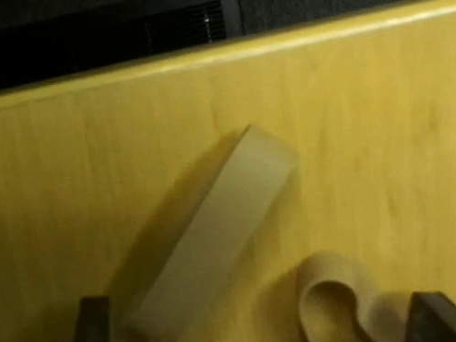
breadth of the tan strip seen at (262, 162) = 0.5 inches
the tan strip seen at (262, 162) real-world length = 2.2 inches
